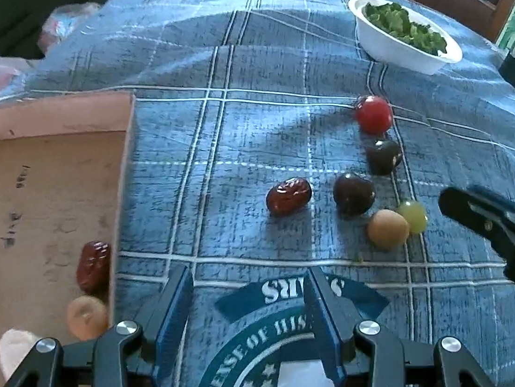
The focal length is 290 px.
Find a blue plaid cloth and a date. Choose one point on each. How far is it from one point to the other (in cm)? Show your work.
Blue plaid cloth: at (251, 144), depth ~ 21.1 cm
Date: at (289, 196), depth ~ 17.5 cm
Offset across the image ~ 4.5 cm
Depth offset = 21.1 - 17.5 = 3.6 cm
Distance = sqrt(offset across the image**2 + depth offset**2) = sqrt(4.5**2 + 3.6**2) = 5.8 cm
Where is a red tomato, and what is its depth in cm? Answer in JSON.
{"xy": [374, 114], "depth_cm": 21.1}
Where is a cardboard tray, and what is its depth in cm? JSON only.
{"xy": [18, 144], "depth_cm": 19.3}
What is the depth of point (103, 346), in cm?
6.6
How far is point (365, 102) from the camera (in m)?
0.213
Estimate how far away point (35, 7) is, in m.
0.645
